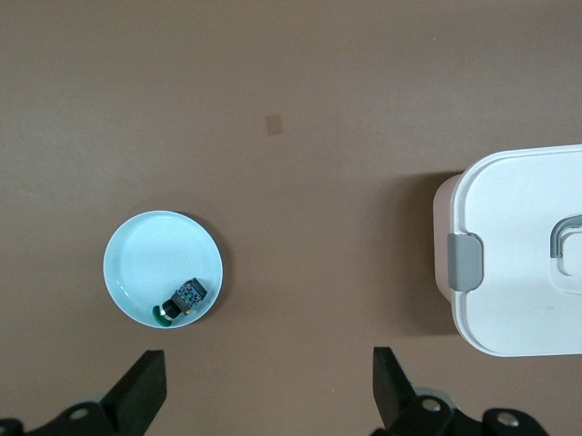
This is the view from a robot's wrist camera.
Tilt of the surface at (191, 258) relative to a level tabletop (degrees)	1
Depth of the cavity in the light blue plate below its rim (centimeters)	1.4
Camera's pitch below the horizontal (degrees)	84
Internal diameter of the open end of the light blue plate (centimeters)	17.6
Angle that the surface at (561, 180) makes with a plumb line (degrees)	87
